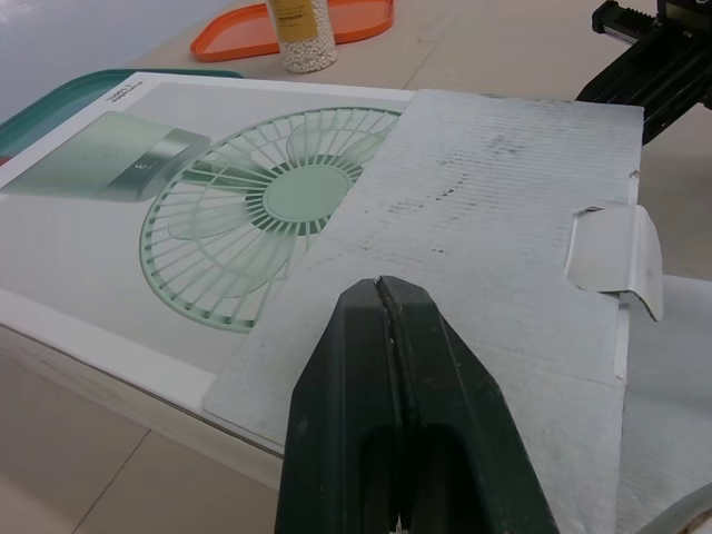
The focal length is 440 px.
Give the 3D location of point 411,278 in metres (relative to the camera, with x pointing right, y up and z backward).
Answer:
(0.014, -0.003, -0.113)

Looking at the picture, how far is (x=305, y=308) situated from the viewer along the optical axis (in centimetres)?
11.1

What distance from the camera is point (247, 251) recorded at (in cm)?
13.5

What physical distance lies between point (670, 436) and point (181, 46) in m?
0.666

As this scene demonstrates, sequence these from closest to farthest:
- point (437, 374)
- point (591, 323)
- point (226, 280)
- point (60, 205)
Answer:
point (437, 374), point (591, 323), point (226, 280), point (60, 205)

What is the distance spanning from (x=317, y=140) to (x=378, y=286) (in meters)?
0.090

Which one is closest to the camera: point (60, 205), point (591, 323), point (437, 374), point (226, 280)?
point (437, 374)

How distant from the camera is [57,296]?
13.5 centimetres

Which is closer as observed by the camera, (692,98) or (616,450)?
(616,450)

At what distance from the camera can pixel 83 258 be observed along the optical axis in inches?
5.72

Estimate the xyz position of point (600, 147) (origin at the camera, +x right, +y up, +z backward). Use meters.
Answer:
(0.078, 0.038, -0.139)

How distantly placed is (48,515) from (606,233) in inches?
8.87

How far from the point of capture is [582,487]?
7.5 cm

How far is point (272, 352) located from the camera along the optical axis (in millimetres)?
104

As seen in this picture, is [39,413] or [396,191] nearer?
[396,191]

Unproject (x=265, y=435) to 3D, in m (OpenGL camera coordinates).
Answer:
(-0.019, -0.035, -0.090)

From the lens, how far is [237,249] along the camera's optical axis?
0.137 meters

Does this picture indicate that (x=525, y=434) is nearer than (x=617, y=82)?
Yes

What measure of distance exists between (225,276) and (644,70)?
17.4 cm

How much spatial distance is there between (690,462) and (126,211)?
0.700 feet

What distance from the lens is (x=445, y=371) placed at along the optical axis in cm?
6.8

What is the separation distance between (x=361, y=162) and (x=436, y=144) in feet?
0.089

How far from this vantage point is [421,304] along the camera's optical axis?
86mm
